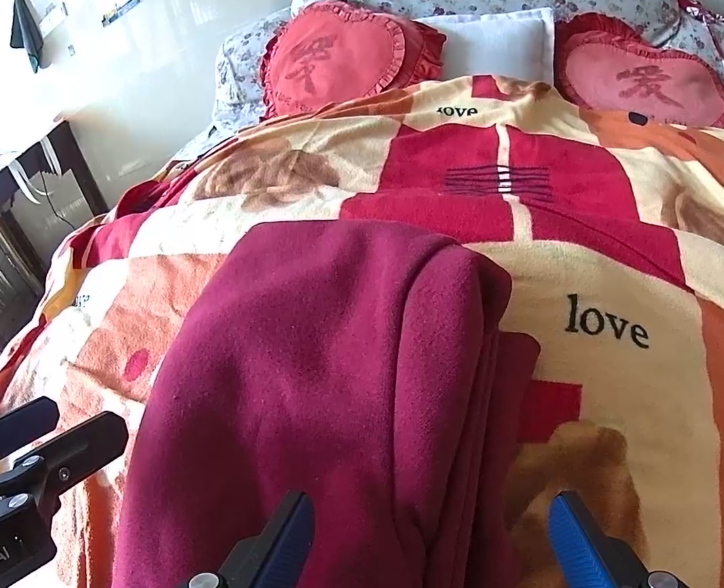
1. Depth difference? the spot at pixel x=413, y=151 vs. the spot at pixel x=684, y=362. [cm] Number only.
27.5
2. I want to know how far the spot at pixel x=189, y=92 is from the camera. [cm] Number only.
136.5
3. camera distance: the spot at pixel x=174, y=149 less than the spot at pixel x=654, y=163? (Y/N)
N.
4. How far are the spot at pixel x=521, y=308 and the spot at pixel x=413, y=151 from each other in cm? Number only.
30.5
